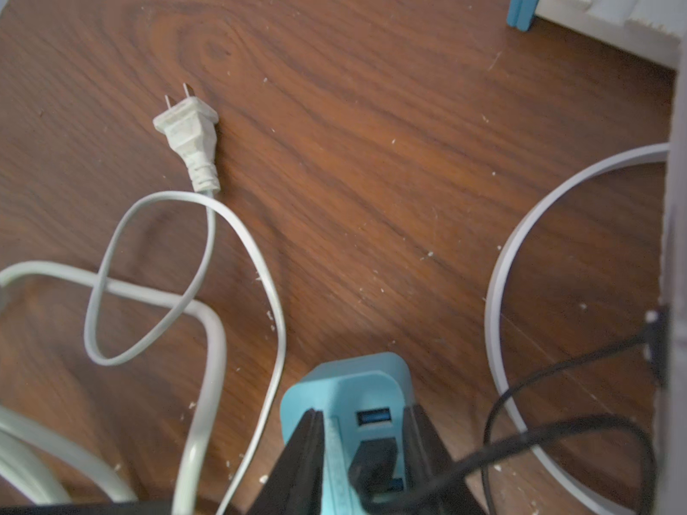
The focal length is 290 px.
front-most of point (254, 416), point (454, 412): Point (454, 412)
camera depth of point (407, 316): 0.133 m
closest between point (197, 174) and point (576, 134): Point (576, 134)
